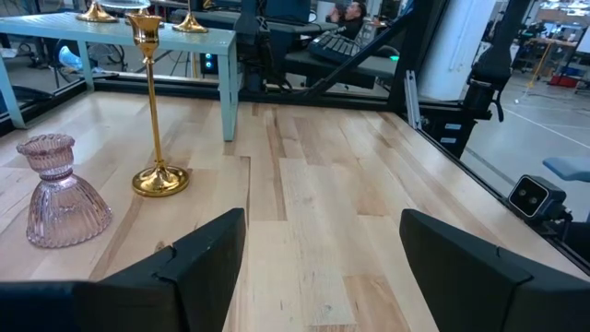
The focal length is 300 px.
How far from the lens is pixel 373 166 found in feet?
1.46

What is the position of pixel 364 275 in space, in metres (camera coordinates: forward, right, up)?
(0.277, 0.062, -0.099)

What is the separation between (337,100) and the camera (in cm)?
73.4

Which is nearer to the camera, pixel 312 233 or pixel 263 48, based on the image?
pixel 312 233

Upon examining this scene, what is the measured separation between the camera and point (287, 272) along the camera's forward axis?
26.8 centimetres

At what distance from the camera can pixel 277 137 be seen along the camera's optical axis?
50.2 centimetres

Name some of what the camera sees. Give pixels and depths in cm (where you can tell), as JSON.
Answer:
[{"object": "tall gold holder", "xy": [160, 179], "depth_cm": 34.5}, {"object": "pink glass holder", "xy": [60, 188]}]

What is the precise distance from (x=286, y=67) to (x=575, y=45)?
4.17m

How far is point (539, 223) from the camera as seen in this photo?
1.287 feet

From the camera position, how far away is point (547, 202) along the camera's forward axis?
0.38 metres

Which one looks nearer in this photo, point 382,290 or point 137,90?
point 382,290

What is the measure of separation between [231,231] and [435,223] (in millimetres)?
61

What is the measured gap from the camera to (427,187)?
424mm

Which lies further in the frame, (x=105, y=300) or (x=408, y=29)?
(x=408, y=29)

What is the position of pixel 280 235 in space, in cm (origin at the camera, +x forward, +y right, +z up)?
(30.2, -1.7, -6.8)

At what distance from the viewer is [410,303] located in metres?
0.26

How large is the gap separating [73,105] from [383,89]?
2.453ft

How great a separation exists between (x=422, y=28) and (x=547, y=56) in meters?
3.94
